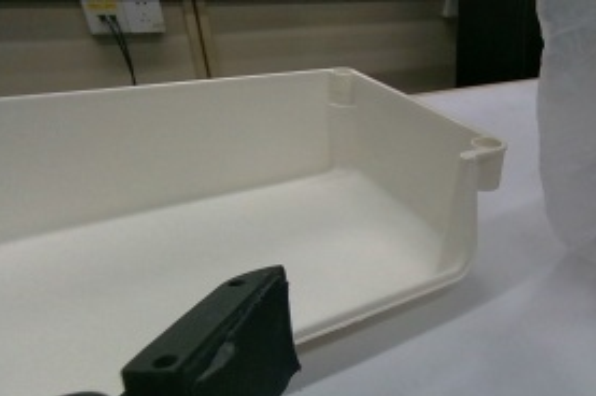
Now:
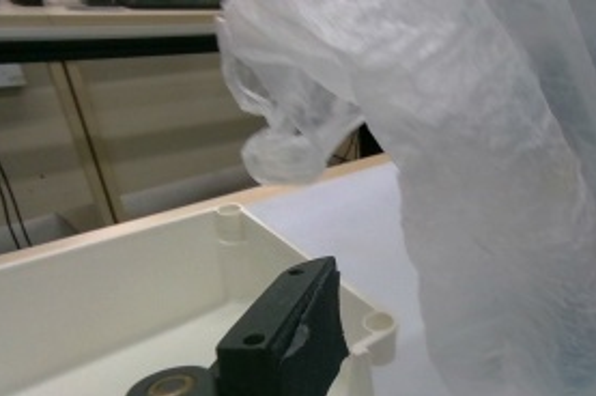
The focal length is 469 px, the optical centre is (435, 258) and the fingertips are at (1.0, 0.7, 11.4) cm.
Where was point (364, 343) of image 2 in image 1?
[473, 152]
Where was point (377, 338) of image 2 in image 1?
[486, 152]
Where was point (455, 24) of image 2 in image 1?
out of view
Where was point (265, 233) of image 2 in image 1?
[379, 94]
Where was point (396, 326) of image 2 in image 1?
[505, 147]
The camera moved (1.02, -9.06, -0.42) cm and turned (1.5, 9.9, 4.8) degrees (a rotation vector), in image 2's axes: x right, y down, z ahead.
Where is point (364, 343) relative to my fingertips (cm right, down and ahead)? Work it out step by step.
In image 1: (473, 152)
Lens distortion: small
With the camera's turn undone = (473, 152) rotated by (-1.5, -9.9, -4.8) degrees = (383, 165)
Disparity in y = 165 - 343 = -178 px
Pixels from centre = 165 - 258 = -93 px
Depth = (focal length * move down - pixels from centre * move ahead) / disparity = (469 * (-9.06) - (-93) * (-0.42)) / (-178) = (-4249.14 - 39.06) / (-178) = -4288.2 / (-178) = 24.1 cm
Right of the camera = (x - centre x) * depth / focal length = (364 - 435) * 24.1 / 469 = -3.6 cm
Down from the camera = (y - centre y) * depth / focal length = (343 - 258) * 24.1 / 469 = 4.4 cm
Offset = (right, down, depth) - fingertips = (-3.6, 4.4, 24.1) - (1.0, 0.7, 11.4) = (-4.6, 3.7, 12.7) cm
Is that point where the fingertips would close? no
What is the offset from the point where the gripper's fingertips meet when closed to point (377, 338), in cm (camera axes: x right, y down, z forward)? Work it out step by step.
In image 1: (486, 152)
Lens distortion: small
With the camera's turn undone = (486, 152) rotated by (-1.5, -9.9, -4.8) degrees = (396, 165)
Disparity in y = 165 - 338 = -173 px
Pixels from centre = 165 - 258 = -93 px
Depth = (focal length * move down - pixels from centre * move ahead) / disparity = (469 * (-9.06) - (-93) * (-0.42)) / (-173) = (-4249.14 - 39.06) / (-173) = -4288.2 / (-173) = 24.8 cm
Right of the camera = (x - centre x) * depth / focal length = (377 - 435) * 24.8 / 469 = -3.1 cm
Down from the camera = (y - centre y) * depth / focal length = (338 - 258) * 24.8 / 469 = 4.2 cm
Offset = (right, down, depth) - fingertips = (-3.1, 4.2, 24.8) - (1.0, 0.7, 11.4) = (-4.1, 3.5, 13.4) cm
Is that point where the fingertips would close? no
